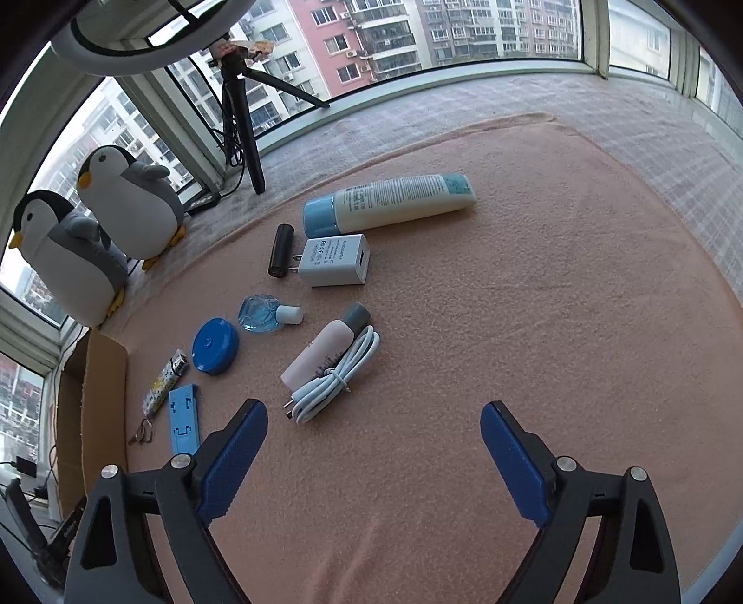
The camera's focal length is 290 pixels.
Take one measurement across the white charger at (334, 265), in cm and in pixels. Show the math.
True size ≈ 3.8 cm
Edge pixels: (333, 236), (335, 285)
Apparent size = √((335 − 333)² + (285 − 236)²) = 49 px
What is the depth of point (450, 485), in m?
0.14
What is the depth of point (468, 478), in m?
0.14
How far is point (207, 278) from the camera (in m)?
0.28
